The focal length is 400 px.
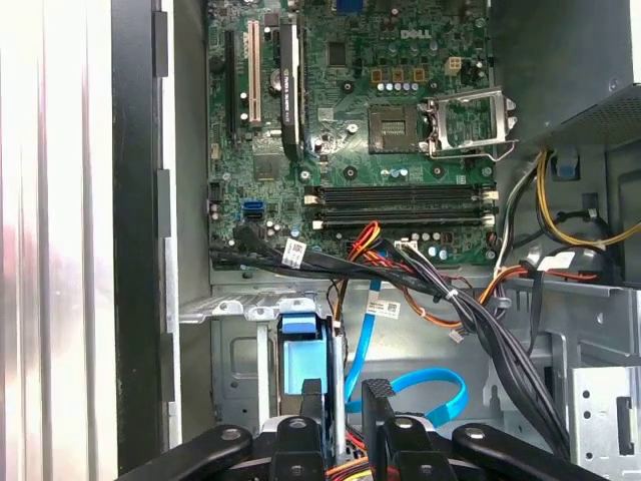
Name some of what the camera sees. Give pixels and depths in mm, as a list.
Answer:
- motherboard [330, 150]: 342 mm
- blue carrier [299, 362]: 196 mm

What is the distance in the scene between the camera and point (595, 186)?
0.355 m

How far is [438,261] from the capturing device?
1.116 feet

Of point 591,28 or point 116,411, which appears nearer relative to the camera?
point 116,411

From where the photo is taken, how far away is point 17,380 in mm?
349

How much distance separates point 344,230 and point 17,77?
32.5 cm

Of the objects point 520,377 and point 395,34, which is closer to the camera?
point 520,377

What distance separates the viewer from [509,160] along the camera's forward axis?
0.355m

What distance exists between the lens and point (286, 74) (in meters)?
0.272

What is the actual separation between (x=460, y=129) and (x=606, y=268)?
0.159m

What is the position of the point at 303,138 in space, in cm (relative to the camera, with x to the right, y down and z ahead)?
(-1.1, -8.2, 30.9)

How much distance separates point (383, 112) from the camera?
342 mm

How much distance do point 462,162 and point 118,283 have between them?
0.935 feet

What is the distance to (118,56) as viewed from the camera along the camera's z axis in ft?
0.590

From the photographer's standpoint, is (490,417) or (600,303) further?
(490,417)

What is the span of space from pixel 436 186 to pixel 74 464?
15.69 inches

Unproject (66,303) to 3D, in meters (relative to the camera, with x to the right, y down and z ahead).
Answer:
(-0.224, 0.052, 0.351)

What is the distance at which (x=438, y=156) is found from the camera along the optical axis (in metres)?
0.337
